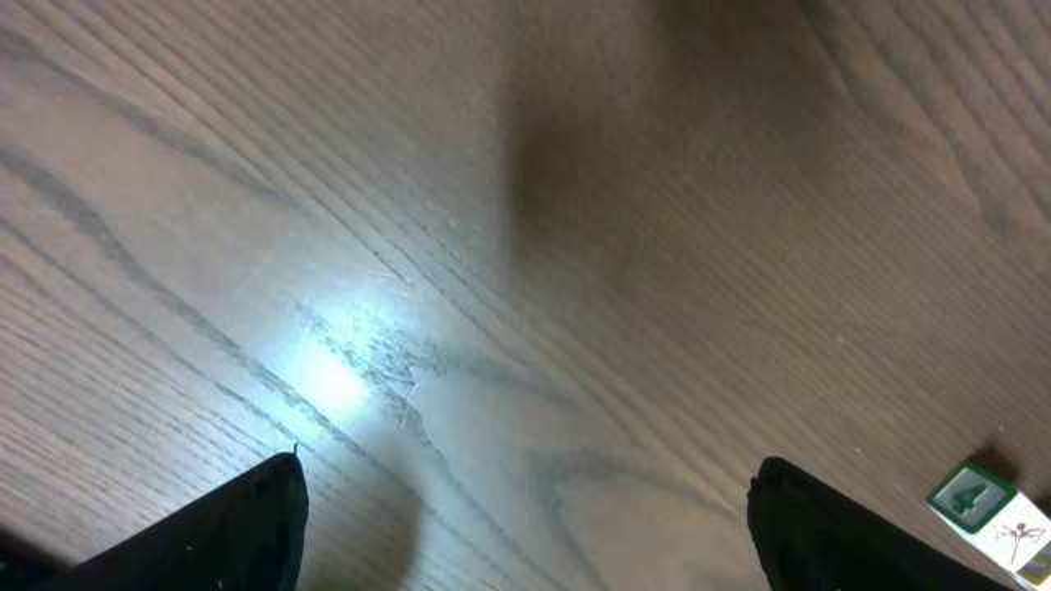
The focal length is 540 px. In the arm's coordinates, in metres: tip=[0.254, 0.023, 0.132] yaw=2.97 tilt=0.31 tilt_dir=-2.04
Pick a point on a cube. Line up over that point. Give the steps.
Cube: pixel (987, 509)
Where the gripper would land: (497, 321)
Error right in the image ≈ 0.223 m
Error up in the image ≈ -0.084 m
Image right, in the arm's axes = (cos(yaw), sin(yaw)) = (cos(2.97), sin(2.97)) = (-0.985, 0.171)
Image up, in the arm's axes = (-sin(yaw), cos(yaw)) = (-0.171, -0.985)
Move = error right · image right + error up · image up = 0.223 · (-0.985, 0.171) + (-0.084) · (-0.171, -0.985) = (-0.205, 0.121) m
New position = tip + move = (0.254, 0.023) + (-0.205, 0.121) = (0.049, 0.144) m
Length of the move = √((-0.205)² + 0.121²) = 0.238 m
Lined up to begin with (within 0.02 m)? 0.238 ≥ 0.02, so no
